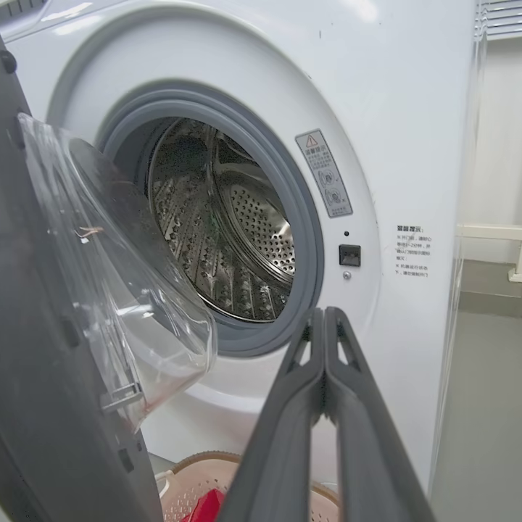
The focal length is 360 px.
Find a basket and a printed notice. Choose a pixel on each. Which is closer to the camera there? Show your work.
Basket: pixel (202, 473), depth ≈ 51.9 cm
Printed notice: pixel (412, 240), depth ≈ 30.1 cm
Comparison: 30.1 < 51.9
Closer: printed notice
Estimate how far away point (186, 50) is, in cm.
32.9
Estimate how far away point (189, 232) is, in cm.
65.9
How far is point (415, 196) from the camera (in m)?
0.287
